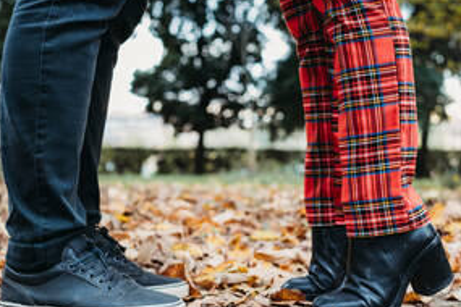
- Find the real distance, not the image one, between the black sneaker near (83,294) and the black ankle boot near (389,275).
- About 0.47 m, straight-line.
